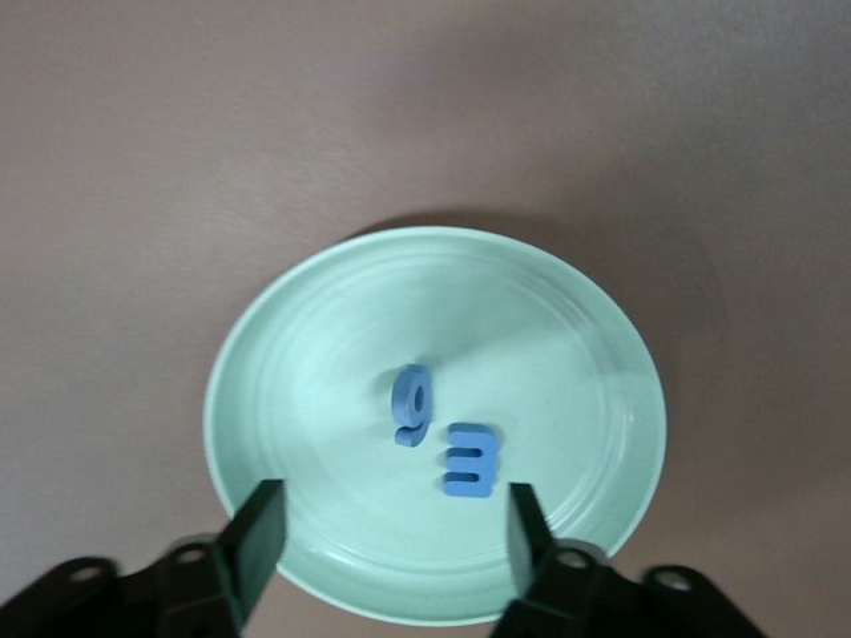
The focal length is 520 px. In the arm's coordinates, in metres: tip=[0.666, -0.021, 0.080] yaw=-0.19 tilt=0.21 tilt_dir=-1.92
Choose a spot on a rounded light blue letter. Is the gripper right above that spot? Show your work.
Rounded light blue letter: pixel (412, 404)
Spot straight below the gripper: (410, 427)
Error right in the image ≈ 0.001 m
Error up in the image ≈ 0.009 m
Image right, in the arm's axes = (cos(yaw), sin(yaw)) = (cos(-0.19), sin(-0.19)) = (0.982, -0.189)
Image up, in the arm's axes = (-sin(yaw), cos(yaw)) = (0.189, 0.982)
Move = error right · image right + error up · image up = 0.001 · (0.982, -0.189) + 0.009 · (0.189, 0.982) = (0.003, 0.009) m
Target = tip + move = (0.666, -0.021) + (0.003, 0.009) = (0.669, -0.012) m
Length of the move = √(0.003² + 0.009²) = 0.009 m
Lined up (within 0.02 m)? 0.009 < 0.02, so yes
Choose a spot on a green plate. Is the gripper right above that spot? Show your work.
Green plate: pixel (293, 384)
Spot straight below the gripper: (410, 427)
Error right in the image ≈ -0.055 m
Error up in the image ≈ 0.012 m
Image right, in the arm's axes = (cos(yaw), sin(yaw)) = (cos(-0.19), sin(-0.19)) = (0.982, -0.189)
Image up, in the arm's axes = (-sin(yaw), cos(yaw)) = (0.189, 0.982)
Move = error right · image right + error up · image up = -0.055 · (0.982, -0.189) + 0.012 · (0.189, 0.982) = (-0.052, 0.022) m
Target = tip + move = (0.666, -0.021) + (-0.052, 0.022) = (0.614, 0.001) m
Length of the move = √((-0.052)² + 0.022²) = 0.056 m
Lined up (within 0.02 m)? 0.056 ≥ 0.02, so no
